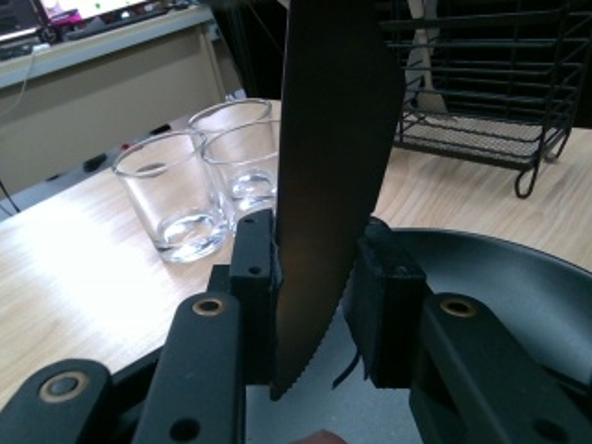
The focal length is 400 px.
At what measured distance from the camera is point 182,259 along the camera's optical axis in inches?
12.51

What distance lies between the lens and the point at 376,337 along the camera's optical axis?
81 mm

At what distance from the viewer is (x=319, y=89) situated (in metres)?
0.076

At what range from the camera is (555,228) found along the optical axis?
0.917 ft

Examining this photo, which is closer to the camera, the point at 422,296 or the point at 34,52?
the point at 422,296

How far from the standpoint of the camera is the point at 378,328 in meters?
0.080

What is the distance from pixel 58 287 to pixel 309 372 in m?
0.236

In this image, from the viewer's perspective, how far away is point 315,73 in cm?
7.5

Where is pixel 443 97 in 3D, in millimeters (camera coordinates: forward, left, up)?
(355, -127, 108)

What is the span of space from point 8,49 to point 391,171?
1796 millimetres

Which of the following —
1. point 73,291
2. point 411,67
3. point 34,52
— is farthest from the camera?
point 34,52

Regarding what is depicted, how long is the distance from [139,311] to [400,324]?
243 mm

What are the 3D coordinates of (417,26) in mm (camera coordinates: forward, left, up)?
(302, -90, 145)

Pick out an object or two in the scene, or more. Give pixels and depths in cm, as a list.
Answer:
- black serrated knife [335, 176]: 8.5 cm

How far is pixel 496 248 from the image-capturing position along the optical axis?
21.7 cm

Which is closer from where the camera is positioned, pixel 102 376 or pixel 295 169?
pixel 102 376

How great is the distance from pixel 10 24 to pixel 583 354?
215.0cm

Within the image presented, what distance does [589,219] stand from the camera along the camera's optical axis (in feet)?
0.921
